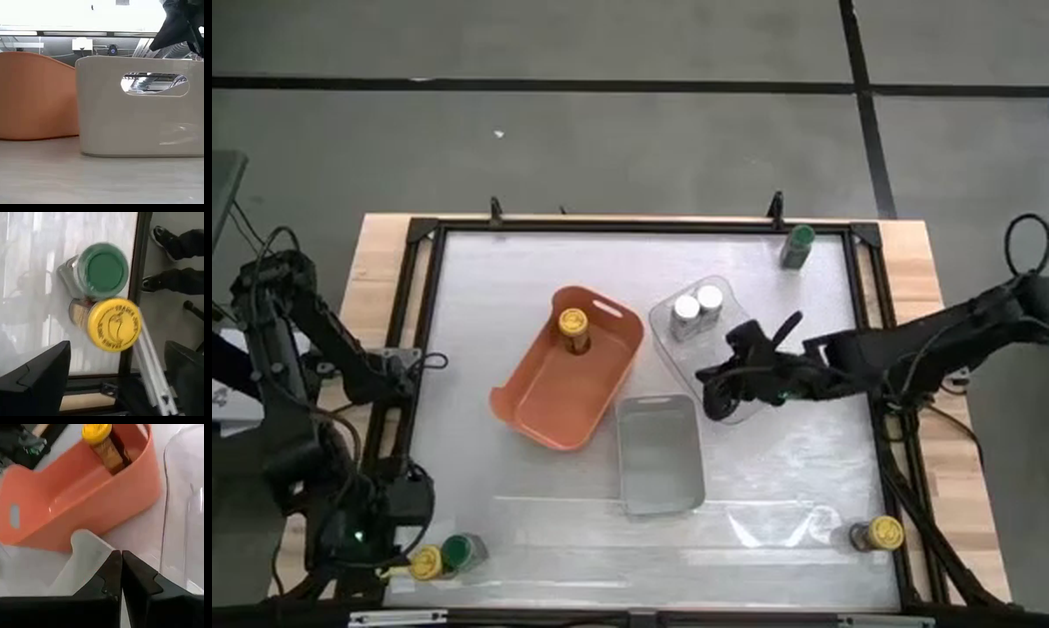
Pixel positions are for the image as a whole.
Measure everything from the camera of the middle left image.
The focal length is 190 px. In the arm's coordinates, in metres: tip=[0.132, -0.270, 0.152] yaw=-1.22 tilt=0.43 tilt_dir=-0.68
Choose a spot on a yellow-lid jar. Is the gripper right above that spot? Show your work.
Yellow-lid jar: pixel (114, 325)
Going straight down, the gripper lands at: (88, 330)
Error right in the picture ≈ 0.022 m
Error up in the picture ≈ 0.005 m
Picture right, in the arm's axes = (cos(yaw), sin(yaw)) = (cos(-1.22), sin(-1.22)) = (0.344, -0.939)
Picture up, in the arm's axes = (-sin(yaw), cos(yaw)) = (0.939, 0.344)
Move = error right × picture right + error up × picture up = 0.022 × (0.344, -0.939) + 0.005 × (0.939, 0.344) = (0.012, -0.019) m
New position = tip + move = (0.132, -0.270) + (0.012, -0.019) = (0.144, -0.289) m
Distance to move = √(0.012² + (-0.019)²) = 0.022 m
Lined up (within 0.02 m)? 0.022 ≥ 0.02, so no
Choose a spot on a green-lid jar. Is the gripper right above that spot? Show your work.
Green-lid jar: pixel (101, 269)
Going straight down, the gripper lands at: (88, 330)
Error right in the picture ≈ 0.010 m
Error up in the picture ≈ 0.053 m
Picture right, in the arm's axes = (cos(yaw), sin(yaw)) = (cos(-1.22), sin(-1.22)) = (0.344, -0.939)
Picture up, in the arm's axes = (-sin(yaw), cos(yaw)) = (0.939, 0.344)
Move = error right × picture right + error up × picture up = 0.010 × (0.344, -0.939) + 0.053 × (0.939, 0.344) = (0.053, 0.009) m
New position = tip + move = (0.132, -0.270) + (0.053, 0.009) = (0.185, -0.261) m
Distance to move = √(0.053² + 0.009²) = 0.054 m
Lined up (within 0.02 m)? 0.054 ≥ 0.02, so no
